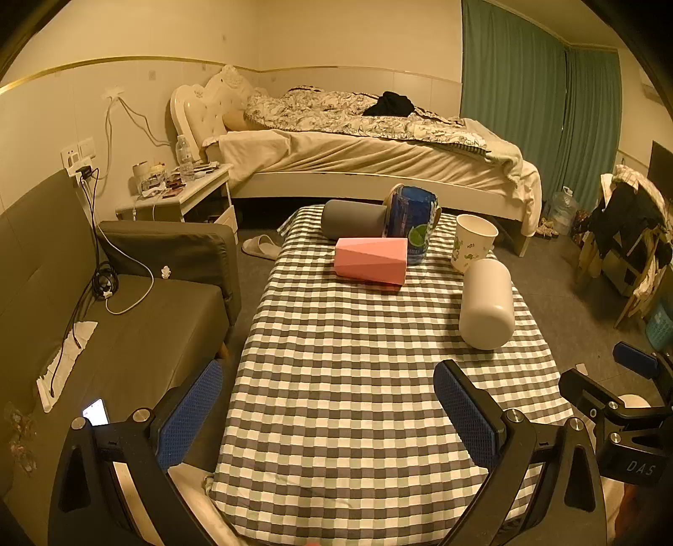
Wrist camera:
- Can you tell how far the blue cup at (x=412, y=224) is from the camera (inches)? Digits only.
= 13.8
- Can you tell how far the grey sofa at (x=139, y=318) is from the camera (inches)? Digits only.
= 22.2
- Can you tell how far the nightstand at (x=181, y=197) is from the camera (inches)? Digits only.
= 31.5
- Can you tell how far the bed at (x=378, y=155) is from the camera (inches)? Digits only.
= 45.2
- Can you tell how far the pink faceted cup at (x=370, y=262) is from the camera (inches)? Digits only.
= 13.1
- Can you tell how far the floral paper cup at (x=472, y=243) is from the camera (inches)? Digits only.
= 13.3
